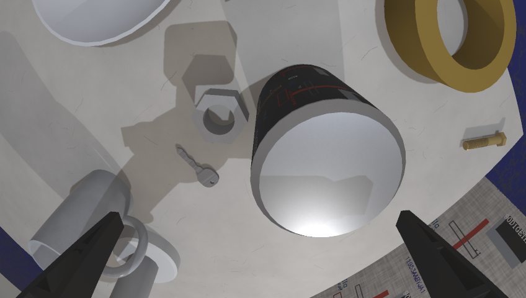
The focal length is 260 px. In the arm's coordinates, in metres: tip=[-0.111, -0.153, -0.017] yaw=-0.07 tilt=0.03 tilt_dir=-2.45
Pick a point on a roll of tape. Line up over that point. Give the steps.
Roll of tape: at (475, 51)
Where the gripper would land: (261, 174)
Offset right in the image ~ 0.182 m
Offset up in the image ~ 0.063 m
Image right, in the arm's axes = (cos(yaw), sin(yaw)) = (cos(-0.07), sin(-0.07)) = (0.998, -0.070)
Image up, in the arm's axes = (-sin(yaw), cos(yaw)) = (0.070, 0.998)
Move = offset right * image right + offset up * image up = 0.182 * (0.998, -0.070) + 0.063 * (0.070, 0.998) = (0.186, 0.050) m
Goal = tip + move = (-0.111, -0.153) + (0.186, 0.050) = (0.075, -0.103) m
Distance to move = sqrt(0.186**2 + 0.050**2) = 0.193 m
Lined up before moving (within 0.02 m)? 0.193 >= 0.02, so no
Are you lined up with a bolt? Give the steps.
Bolt: at (485, 141)
Where the gripper would land: (261, 174)
Offset right in the image ~ 0.242 m
Offset up in the image ~ -0.027 m (measured parallel to the ground, though from here the point appears above the landing spot)
Image right, in the arm's axes = (cos(yaw), sin(yaw)) = (cos(-0.07), sin(-0.07)) = (0.998, -0.070)
Image up, in the arm's axes = (-sin(yaw), cos(yaw)) = (0.070, 0.998)
Move = offset right * image right + offset up * image up = 0.242 * (0.998, -0.070) + (-0.027) * (0.070, 0.998) = (0.240, -0.044) m
Goal = tip + move = (-0.111, -0.153) + (0.240, -0.044) = (0.129, -0.197) m
Distance to move = sqrt(0.240**2 + (-0.044)**2) = 0.244 m
Lined up (within 0.02 m)? 0.244 >= 0.02, so no
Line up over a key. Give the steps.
Key: at (202, 172)
Where the gripper would land: (261, 174)
Offset right in the image ~ -0.057 m
Offset up in the image ~ -0.066 m
Image right, in the arm's axes = (cos(yaw), sin(yaw)) = (cos(-0.07), sin(-0.07)) = (0.998, -0.070)
Image up, in the arm's axes = (-sin(yaw), cos(yaw)) = (0.070, 0.998)
Move = offset right * image right + offset up * image up = -0.057 * (0.998, -0.070) + (-0.066) * (0.070, 0.998) = (-0.062, -0.062) m
Goal = tip + move = (-0.111, -0.153) + (-0.062, -0.062) = (-0.173, -0.215) m
Distance to move = sqrt((-0.062)**2 + (-0.062)**2) = 0.088 m
Lined up before moving (within 0.02 m)? 0.088 >= 0.02, so no
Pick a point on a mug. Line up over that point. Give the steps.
Mug: at (84, 215)
Where the gripper would land: (261, 174)
Offset right in the image ~ -0.156 m
Offset up in the image ~ -0.076 m
Image right, in the arm's axes = (cos(yaw), sin(yaw)) = (cos(-0.07), sin(-0.07)) = (0.998, -0.070)
Image up, in the arm's axes = (-sin(yaw), cos(yaw)) = (0.070, 0.998)
Move = offset right * image right + offset up * image up = -0.156 * (0.998, -0.070) + (-0.076) * (0.070, 0.998) = (-0.161, -0.065) m
Goal = tip + move = (-0.111, -0.153) + (-0.161, -0.065) = (-0.272, -0.218) m
Distance to move = sqrt((-0.161)**2 + (-0.065)**2) = 0.174 m
Lined up before moving (within 0.02 m)? 0.174 >= 0.02, so no
